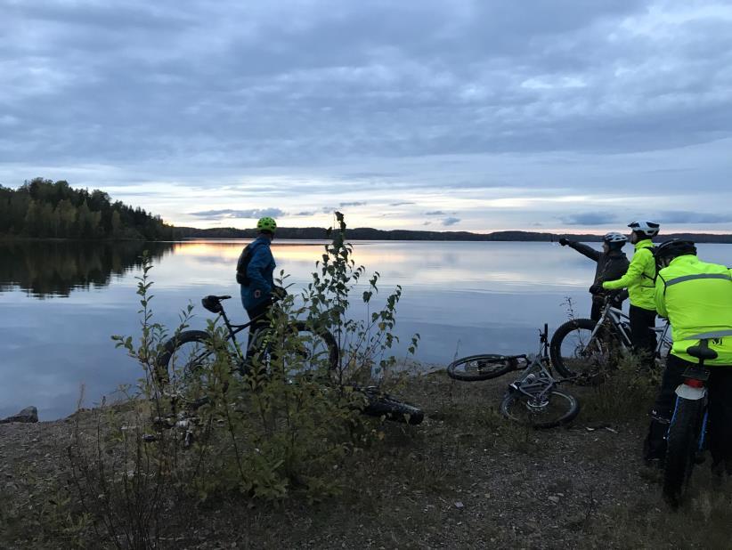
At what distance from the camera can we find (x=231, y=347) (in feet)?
14.7

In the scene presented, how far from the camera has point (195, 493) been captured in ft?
13.6

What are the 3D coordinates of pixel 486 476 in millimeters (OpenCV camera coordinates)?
(1094, 1829, 4844)

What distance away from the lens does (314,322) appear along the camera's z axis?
512 centimetres

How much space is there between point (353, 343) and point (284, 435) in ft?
8.04

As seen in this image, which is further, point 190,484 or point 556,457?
point 556,457

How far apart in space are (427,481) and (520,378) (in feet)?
7.88

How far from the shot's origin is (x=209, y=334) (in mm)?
3924

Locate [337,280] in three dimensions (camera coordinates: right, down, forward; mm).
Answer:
(-289, 58, 5336)

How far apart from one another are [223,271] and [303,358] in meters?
38.5

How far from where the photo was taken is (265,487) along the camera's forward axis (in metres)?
4.15

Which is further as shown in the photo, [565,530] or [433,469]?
[433,469]

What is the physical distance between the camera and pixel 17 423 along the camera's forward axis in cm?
693

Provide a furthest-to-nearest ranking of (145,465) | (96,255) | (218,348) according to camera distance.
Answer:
(96,255), (145,465), (218,348)

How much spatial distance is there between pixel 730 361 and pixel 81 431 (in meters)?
6.54

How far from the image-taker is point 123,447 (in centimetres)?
530

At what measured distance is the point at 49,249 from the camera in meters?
73.8

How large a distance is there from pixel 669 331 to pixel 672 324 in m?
2.74

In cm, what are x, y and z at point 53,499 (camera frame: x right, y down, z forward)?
(-231, 167, 396)

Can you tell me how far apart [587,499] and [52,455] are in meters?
4.99

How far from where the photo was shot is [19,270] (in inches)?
1603

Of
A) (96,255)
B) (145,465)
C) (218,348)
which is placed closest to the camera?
(218,348)
